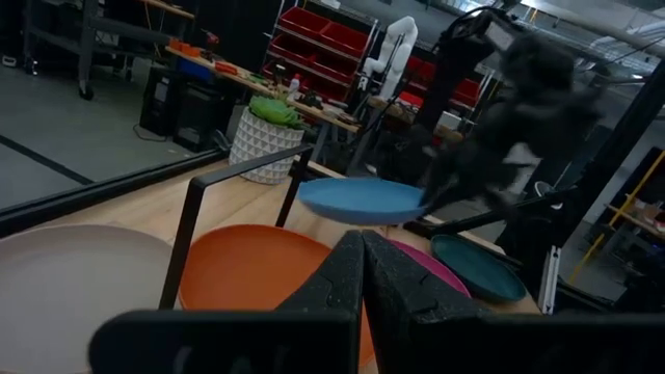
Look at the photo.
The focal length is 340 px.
How far does the hand have to reach forward to get level with the orange plate at pixel 253,261 (inches)?
Answer:
8.2 in.
How far above or below the gripper's pointing line does the orange plate at pixel 253,261 sit in the in-hand camera (inches)?
Answer:
Down 5.3 in.
In this picture, the orange plate at pixel 253,261 is left of the gripper or right?
Answer:
Left.
